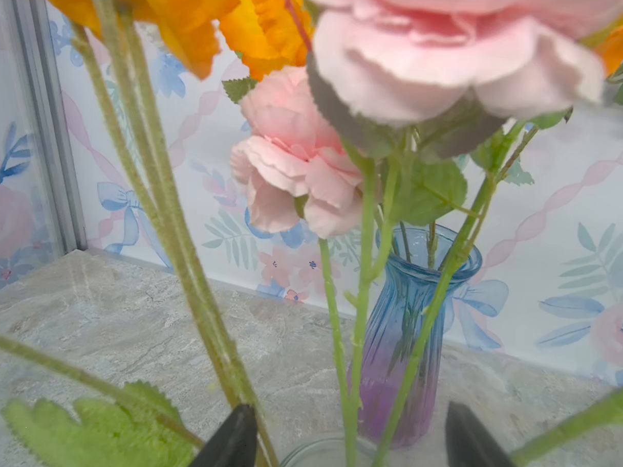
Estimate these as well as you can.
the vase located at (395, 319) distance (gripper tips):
25.5 cm
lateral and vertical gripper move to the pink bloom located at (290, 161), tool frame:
left: 2.1 cm, up: 5.1 cm
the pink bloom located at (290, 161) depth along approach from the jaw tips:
6.1 cm
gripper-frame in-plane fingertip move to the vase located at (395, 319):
right: 4.7 cm, down: 14.4 cm
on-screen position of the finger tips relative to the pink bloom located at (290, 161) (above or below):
below
